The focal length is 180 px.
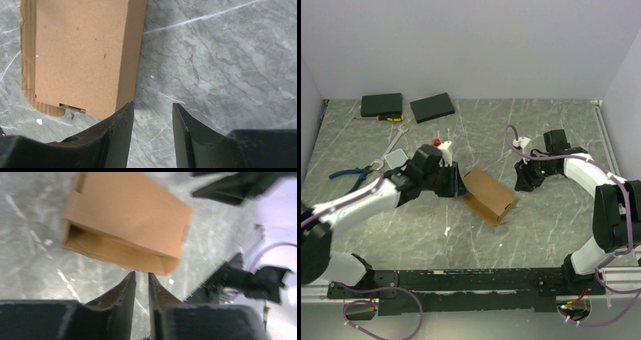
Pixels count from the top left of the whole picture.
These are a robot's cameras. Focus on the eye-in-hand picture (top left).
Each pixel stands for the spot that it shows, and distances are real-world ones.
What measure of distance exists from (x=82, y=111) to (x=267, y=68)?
0.183 meters

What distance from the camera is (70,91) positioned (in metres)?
0.174

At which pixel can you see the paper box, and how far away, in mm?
[80,49], 163 mm

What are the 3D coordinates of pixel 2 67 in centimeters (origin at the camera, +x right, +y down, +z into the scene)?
(-20.8, -2.3, 26.7)

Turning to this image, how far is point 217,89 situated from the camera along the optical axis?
0.182m

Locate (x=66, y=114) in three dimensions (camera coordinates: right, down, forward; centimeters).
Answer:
(-10.9, 4.2, 24.6)

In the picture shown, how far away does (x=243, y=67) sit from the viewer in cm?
17.1

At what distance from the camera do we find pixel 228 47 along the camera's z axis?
172mm

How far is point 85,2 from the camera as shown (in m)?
0.155

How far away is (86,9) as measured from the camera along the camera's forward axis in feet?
0.510

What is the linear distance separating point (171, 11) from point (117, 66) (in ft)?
0.276

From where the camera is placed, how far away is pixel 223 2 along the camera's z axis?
168 millimetres

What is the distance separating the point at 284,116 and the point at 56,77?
0.225m

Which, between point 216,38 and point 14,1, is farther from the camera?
point 14,1

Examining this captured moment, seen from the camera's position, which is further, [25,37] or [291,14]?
[25,37]

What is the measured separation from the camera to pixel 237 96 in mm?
177

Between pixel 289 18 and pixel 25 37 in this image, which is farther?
pixel 25 37

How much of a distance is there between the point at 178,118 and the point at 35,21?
0.546 feet
